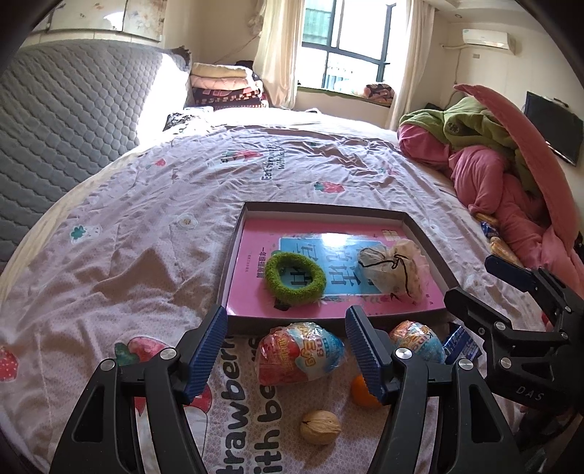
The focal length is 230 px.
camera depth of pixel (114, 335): 17 centimeters
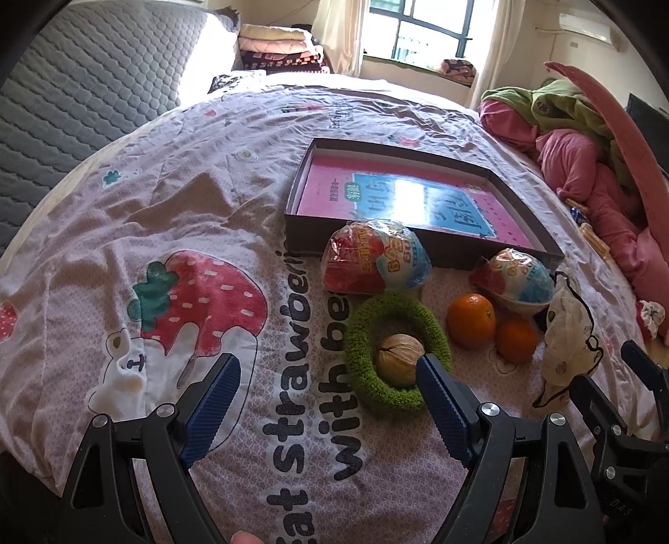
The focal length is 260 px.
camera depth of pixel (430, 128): 55 centimeters
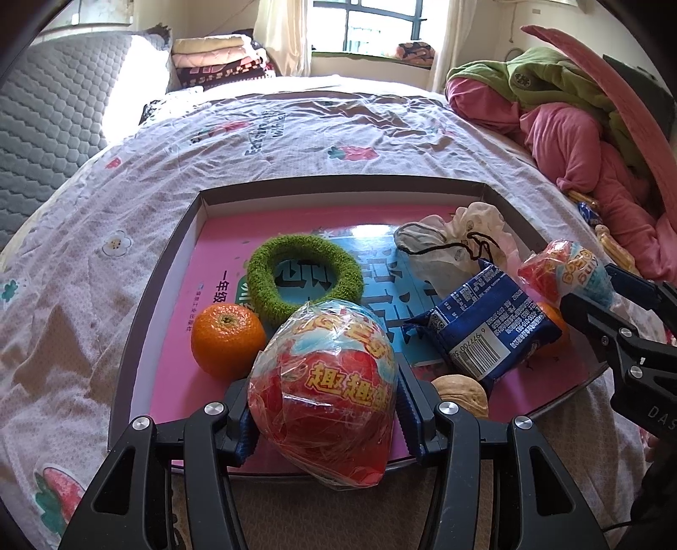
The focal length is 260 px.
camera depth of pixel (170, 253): 16 centimeters
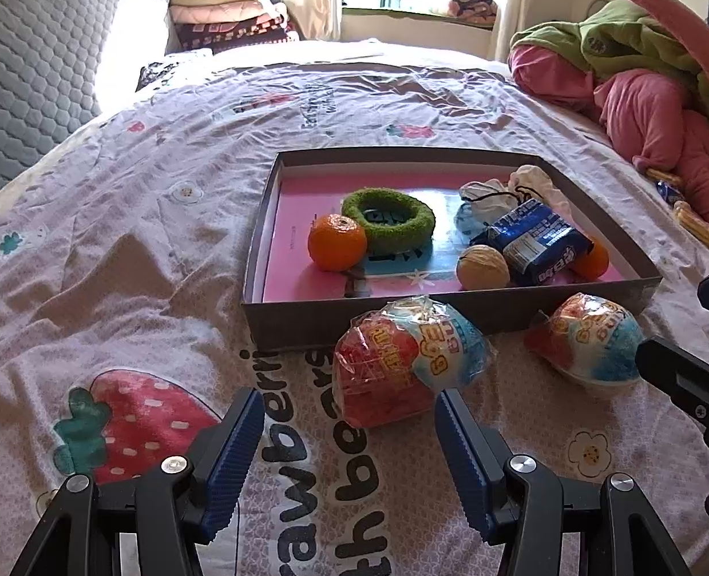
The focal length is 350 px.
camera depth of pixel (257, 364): 19 centimeters
